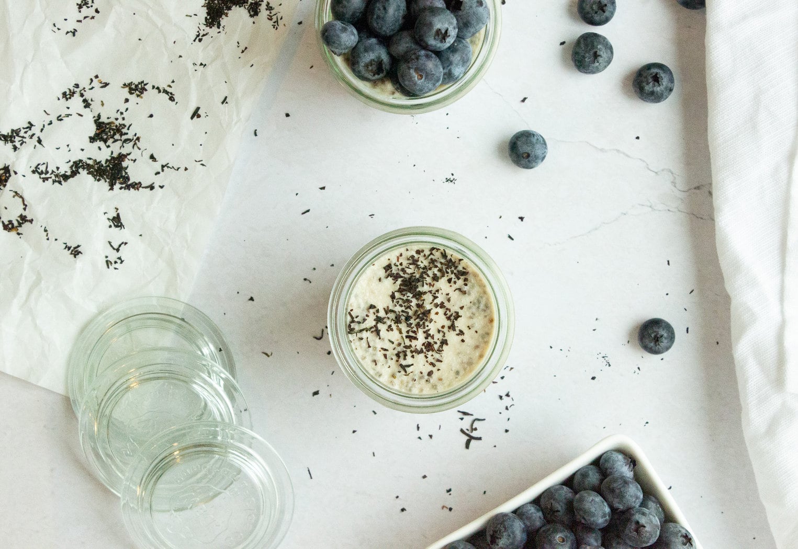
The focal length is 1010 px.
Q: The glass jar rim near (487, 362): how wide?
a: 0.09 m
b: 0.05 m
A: a
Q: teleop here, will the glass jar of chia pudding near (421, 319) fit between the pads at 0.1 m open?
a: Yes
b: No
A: a
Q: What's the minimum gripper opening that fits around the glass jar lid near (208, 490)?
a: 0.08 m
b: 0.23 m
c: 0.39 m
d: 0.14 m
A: a
